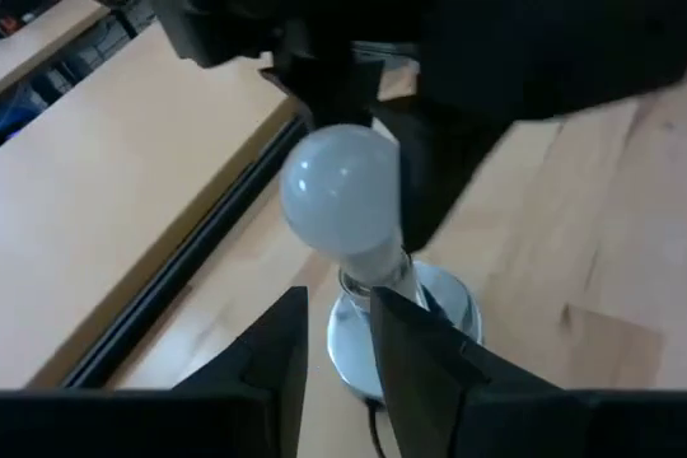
Q1. What is the Euclidean distance from the gripper fingertips to the frosted-white lightbulb seen at column 345, row 191?
A1. 58 mm in a straight line.

